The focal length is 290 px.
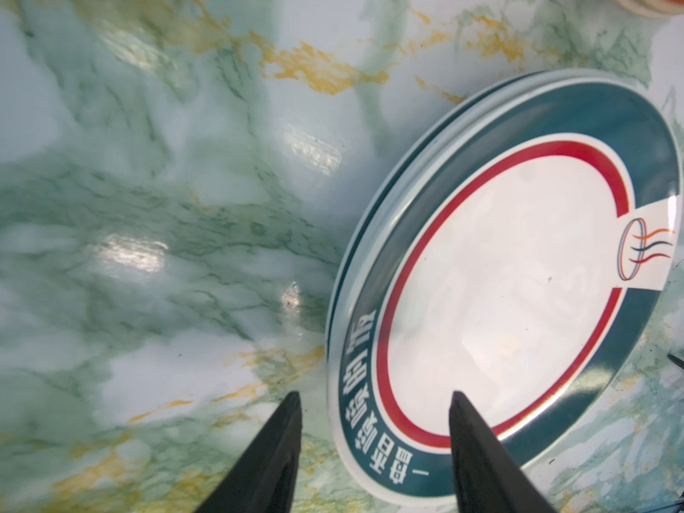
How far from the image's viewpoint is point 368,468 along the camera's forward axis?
11.5cm

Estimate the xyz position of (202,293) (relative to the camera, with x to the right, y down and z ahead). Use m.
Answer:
(-0.046, 0.011, 0.103)

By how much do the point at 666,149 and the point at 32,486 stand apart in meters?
0.26

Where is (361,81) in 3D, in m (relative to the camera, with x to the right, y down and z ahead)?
(0.007, -0.053, 0.092)

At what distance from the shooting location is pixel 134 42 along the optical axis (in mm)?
74

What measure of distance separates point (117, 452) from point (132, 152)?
9.9cm

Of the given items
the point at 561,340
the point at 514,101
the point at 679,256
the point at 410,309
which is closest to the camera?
the point at 514,101

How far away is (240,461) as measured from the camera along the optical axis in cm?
7.1

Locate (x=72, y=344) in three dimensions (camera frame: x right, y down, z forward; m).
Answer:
(-0.080, 0.024, 0.097)

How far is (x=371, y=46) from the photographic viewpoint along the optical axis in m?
0.09

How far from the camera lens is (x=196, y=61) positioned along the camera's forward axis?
0.259ft

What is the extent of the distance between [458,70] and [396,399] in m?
0.12

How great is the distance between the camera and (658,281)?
0.463ft

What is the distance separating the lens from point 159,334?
104 millimetres

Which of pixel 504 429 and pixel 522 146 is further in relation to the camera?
pixel 504 429

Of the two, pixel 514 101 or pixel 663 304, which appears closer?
pixel 514 101

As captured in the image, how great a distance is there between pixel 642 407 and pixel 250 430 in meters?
0.39

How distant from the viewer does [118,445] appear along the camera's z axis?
0.377 ft

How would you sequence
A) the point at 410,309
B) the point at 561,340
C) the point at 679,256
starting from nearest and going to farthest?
the point at 410,309
the point at 561,340
the point at 679,256

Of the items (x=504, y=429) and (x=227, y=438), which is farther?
(x=504, y=429)

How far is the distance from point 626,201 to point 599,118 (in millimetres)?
52

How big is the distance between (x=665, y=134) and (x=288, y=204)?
150mm

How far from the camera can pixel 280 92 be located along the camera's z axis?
0.09m
